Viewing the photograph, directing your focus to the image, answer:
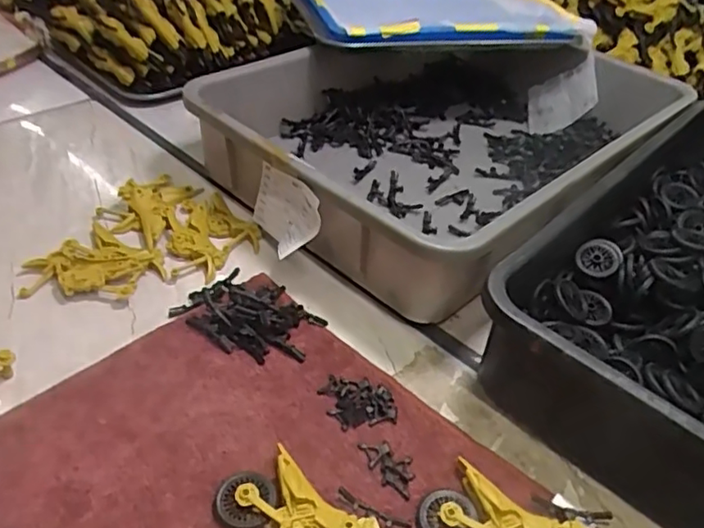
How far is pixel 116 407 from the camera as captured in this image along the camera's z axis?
421 millimetres

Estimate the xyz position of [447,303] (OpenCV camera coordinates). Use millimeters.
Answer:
(80, 33, 515)

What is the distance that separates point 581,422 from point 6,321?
1.435 ft

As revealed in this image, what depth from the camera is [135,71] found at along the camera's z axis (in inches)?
29.05

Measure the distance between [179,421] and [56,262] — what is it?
19.4 cm

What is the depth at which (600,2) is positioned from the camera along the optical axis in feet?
2.865

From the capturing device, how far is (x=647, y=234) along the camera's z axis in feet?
1.870

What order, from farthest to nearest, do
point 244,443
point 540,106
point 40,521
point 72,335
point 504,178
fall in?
point 540,106
point 504,178
point 72,335
point 244,443
point 40,521

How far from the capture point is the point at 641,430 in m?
0.381

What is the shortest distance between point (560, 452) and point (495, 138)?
445 millimetres

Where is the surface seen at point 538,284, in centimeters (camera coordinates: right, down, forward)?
(14.8, 1.7, 49.0)

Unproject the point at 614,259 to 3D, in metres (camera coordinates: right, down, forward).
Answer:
(0.226, -0.004, 0.531)

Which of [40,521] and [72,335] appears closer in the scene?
[40,521]

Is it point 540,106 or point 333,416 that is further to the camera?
point 540,106

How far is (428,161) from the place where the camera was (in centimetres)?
71.4

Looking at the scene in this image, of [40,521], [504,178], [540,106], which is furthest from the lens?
[540,106]

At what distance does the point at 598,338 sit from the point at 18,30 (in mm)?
825

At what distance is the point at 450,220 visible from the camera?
0.648 metres

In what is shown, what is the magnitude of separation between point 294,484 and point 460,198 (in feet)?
1.265

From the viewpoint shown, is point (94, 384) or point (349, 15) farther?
point (349, 15)

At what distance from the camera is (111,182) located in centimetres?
64.9

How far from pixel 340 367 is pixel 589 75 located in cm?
54.1

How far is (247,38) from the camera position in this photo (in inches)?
32.50
